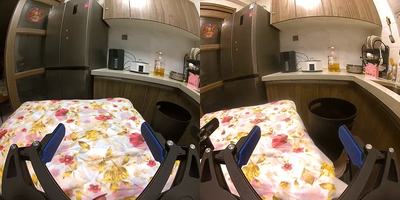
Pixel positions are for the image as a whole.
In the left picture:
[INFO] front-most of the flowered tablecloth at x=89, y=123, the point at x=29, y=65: The flowered tablecloth at x=89, y=123
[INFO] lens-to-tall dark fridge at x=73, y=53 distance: 0.882 meters
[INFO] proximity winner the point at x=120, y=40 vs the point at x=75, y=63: The point at x=75, y=63
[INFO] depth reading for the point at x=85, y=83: 0.967 meters
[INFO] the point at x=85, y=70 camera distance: 0.911 meters
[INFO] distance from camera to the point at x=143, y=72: 1.022 meters
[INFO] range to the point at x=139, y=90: 0.903 meters
